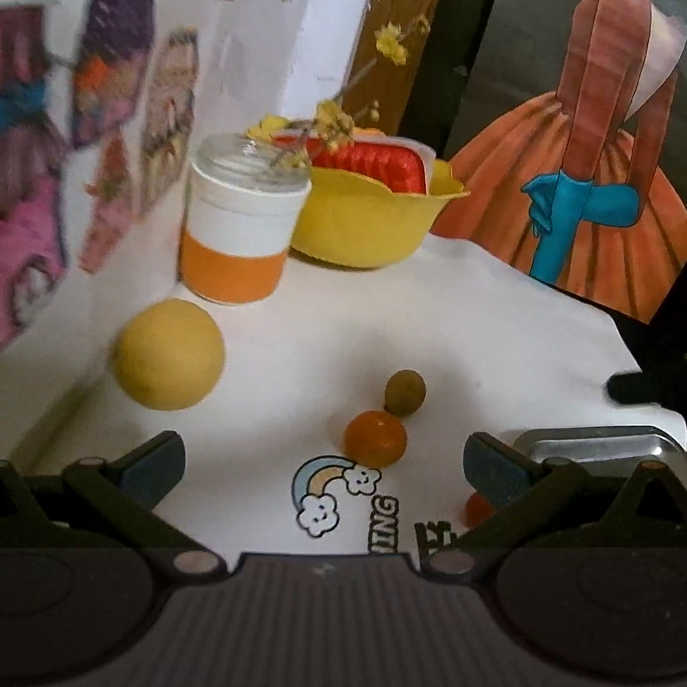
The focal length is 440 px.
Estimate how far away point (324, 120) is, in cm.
29.4
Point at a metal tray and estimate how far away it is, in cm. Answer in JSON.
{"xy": [610, 449], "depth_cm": 27.6}
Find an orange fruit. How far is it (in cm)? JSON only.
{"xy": [375, 440], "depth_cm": 22.2}
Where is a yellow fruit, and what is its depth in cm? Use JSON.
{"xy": [168, 354], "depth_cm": 20.2}
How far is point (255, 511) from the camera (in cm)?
19.2
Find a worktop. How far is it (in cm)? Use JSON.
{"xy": [468, 322], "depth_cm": 39.5}
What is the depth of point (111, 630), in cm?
4.0
